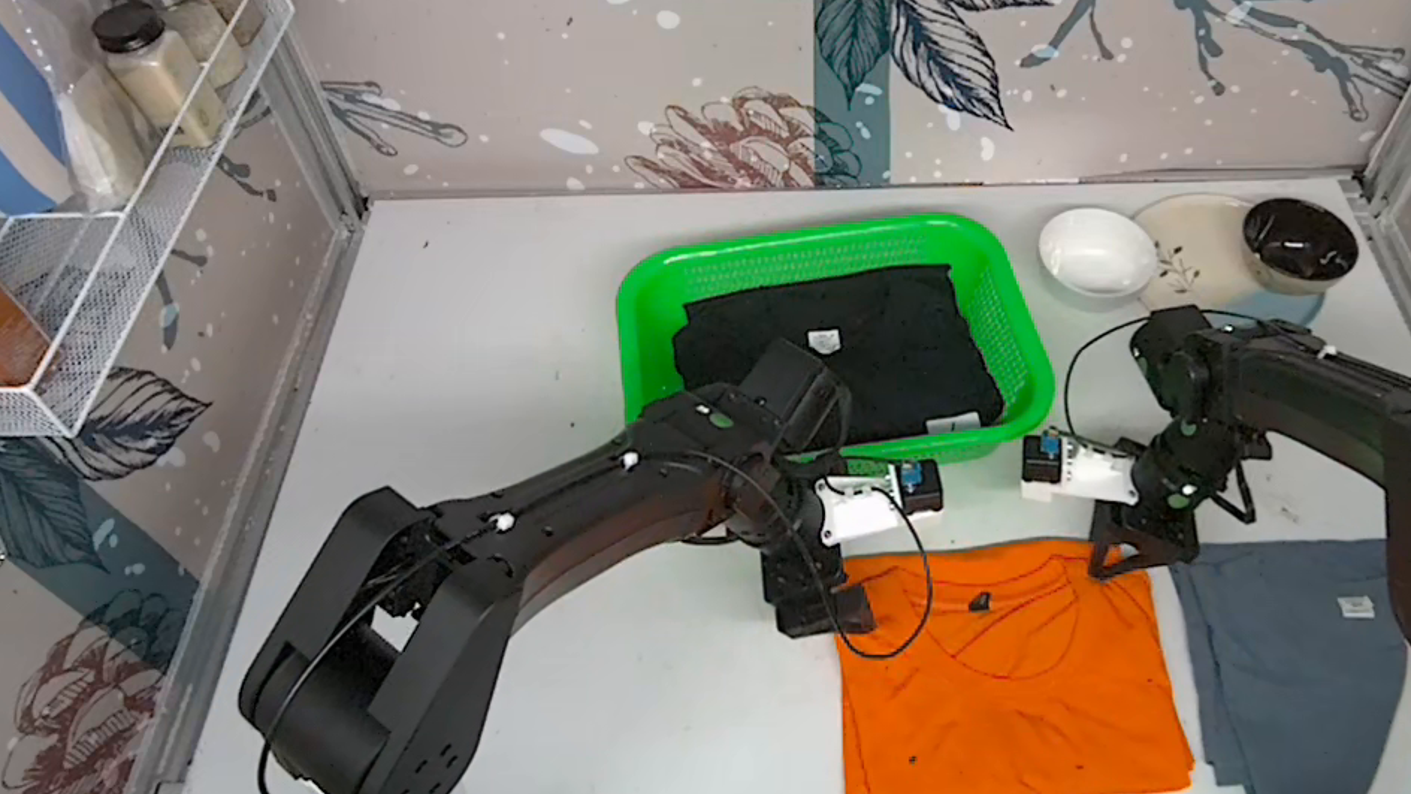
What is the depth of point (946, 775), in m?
0.82
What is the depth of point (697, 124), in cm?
122.5
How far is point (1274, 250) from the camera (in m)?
1.12
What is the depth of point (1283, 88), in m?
1.22
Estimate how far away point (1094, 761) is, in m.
0.83
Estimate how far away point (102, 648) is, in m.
0.86
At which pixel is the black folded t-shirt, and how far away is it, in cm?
(897, 355), 107.6 cm
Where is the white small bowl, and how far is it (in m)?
(1097, 251), 1.130 m
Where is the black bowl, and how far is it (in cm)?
(1293, 245), 113.0 cm
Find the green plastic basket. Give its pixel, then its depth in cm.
(653, 293), 103.1 cm
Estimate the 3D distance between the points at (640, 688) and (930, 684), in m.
0.24
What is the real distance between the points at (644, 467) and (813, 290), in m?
0.49
